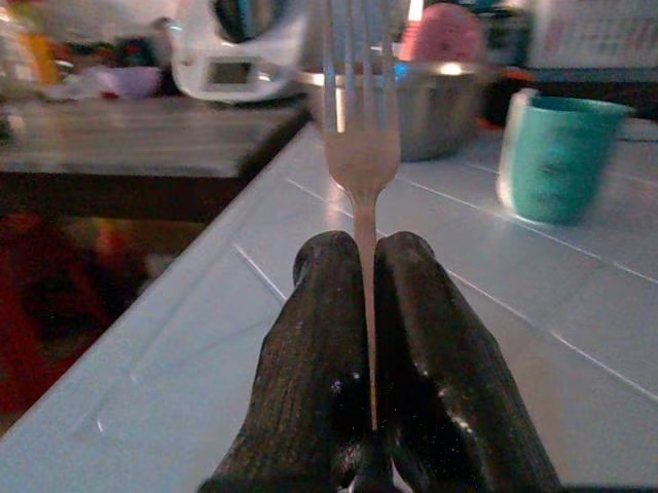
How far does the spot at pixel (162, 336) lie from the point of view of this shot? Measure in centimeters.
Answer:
22.0 centimetres
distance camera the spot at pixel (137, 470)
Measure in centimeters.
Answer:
14.7 centimetres
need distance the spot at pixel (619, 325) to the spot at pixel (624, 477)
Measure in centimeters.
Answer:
9.8 centimetres
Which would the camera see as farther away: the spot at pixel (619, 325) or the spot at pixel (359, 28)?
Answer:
The spot at pixel (619, 325)
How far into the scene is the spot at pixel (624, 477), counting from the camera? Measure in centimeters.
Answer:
14.2 centimetres
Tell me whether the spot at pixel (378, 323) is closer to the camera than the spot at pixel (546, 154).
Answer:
Yes
